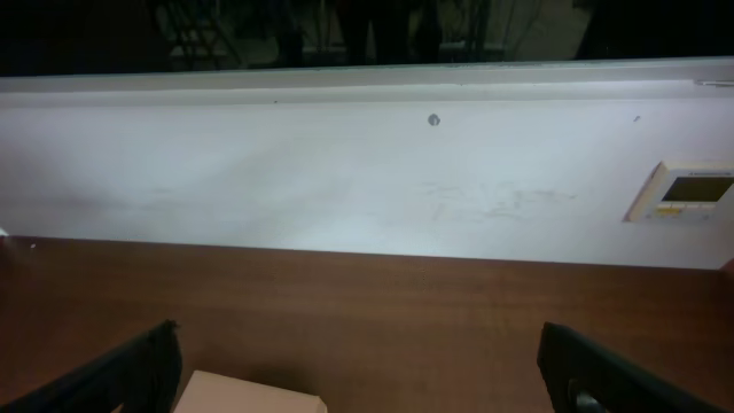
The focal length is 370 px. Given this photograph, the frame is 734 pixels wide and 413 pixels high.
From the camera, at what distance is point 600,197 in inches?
24.54

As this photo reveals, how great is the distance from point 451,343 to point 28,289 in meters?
0.893

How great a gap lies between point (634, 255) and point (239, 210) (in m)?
0.784

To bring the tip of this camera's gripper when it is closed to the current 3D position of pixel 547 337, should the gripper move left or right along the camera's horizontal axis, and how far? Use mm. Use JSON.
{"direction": "right", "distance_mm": 46}

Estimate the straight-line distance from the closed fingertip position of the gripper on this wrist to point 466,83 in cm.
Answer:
48.7

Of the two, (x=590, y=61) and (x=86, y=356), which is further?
(x=86, y=356)

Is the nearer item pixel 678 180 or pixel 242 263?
pixel 678 180

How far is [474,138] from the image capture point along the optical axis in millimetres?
570

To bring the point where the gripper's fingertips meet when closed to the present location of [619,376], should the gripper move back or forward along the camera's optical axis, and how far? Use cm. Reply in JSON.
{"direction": "back", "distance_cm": 2.8}

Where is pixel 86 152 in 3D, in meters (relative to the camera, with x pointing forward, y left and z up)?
(0.680, 0.511, 0.098)

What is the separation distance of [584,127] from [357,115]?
13.10 inches

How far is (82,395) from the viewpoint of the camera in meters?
0.062

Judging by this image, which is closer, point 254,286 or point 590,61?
point 590,61

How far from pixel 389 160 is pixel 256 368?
16.81 inches

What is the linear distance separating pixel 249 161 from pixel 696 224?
0.785 metres

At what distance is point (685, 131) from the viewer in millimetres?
525

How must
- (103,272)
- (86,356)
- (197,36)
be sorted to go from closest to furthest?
(197,36)
(86,356)
(103,272)

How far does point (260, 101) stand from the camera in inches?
22.44

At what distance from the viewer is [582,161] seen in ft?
1.892

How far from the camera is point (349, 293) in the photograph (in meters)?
0.736

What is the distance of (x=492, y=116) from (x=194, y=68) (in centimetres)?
47.9

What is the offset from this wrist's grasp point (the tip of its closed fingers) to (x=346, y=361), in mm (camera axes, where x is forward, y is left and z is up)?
(546, 29, -236)

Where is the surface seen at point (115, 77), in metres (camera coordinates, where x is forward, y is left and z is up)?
(0.618, 0.417, 0.214)

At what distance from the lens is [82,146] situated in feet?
2.204

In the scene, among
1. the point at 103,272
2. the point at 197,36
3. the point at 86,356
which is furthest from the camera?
the point at 103,272

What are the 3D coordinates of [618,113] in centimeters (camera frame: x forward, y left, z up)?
(51.6, -35.7, 12.9)

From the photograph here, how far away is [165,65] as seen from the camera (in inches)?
23.91
